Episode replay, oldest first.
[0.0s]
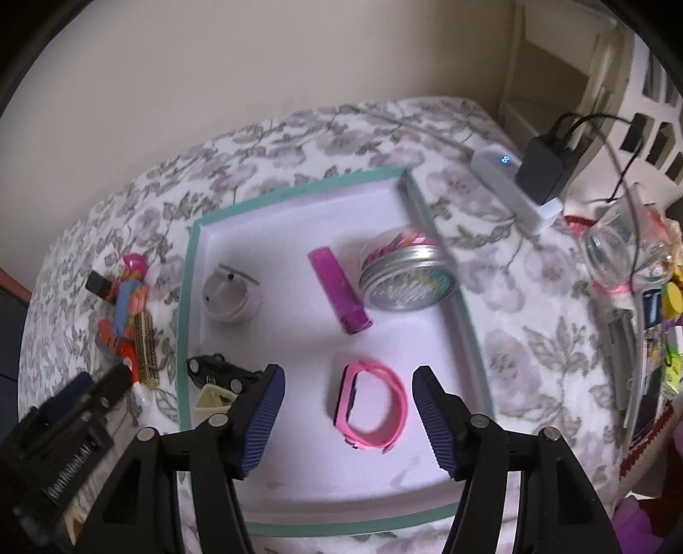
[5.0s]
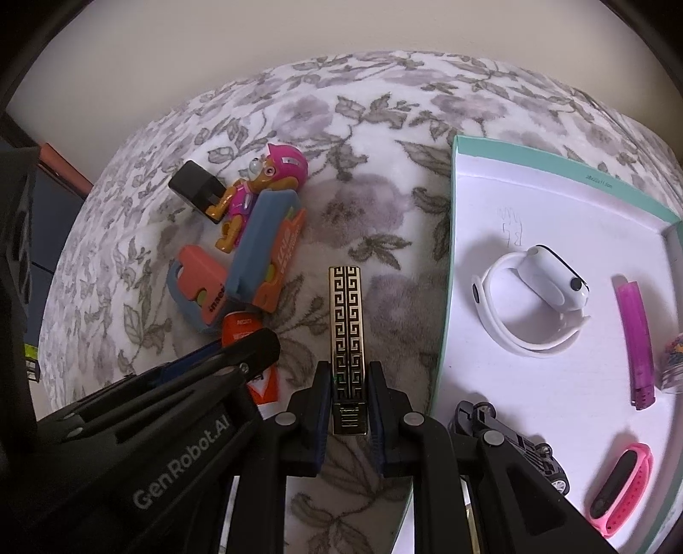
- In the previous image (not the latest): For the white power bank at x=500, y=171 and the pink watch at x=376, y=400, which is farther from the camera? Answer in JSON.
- {"estimate": "white power bank"}
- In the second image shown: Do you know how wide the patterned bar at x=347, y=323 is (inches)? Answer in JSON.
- {"estimate_in": 0.6}
